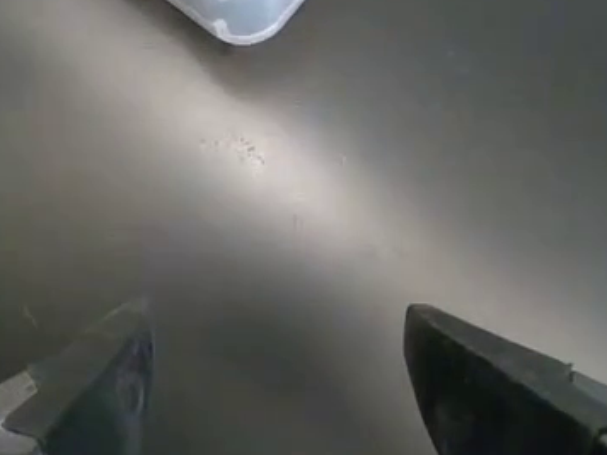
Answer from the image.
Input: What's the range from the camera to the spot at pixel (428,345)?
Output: 100 millimeters.
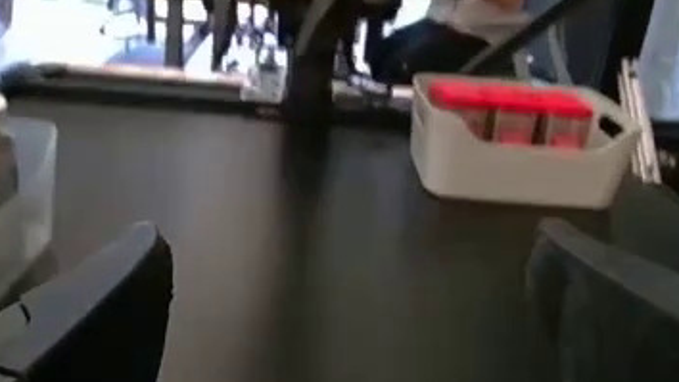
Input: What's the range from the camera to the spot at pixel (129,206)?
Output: 412 millimeters.
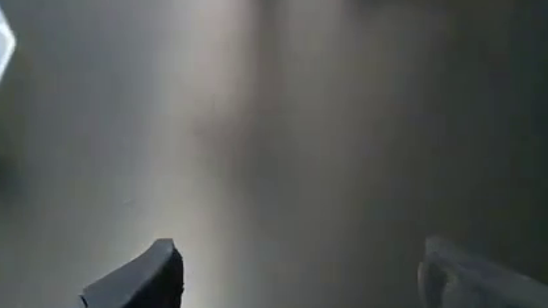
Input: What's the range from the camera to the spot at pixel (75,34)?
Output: 365 millimeters.
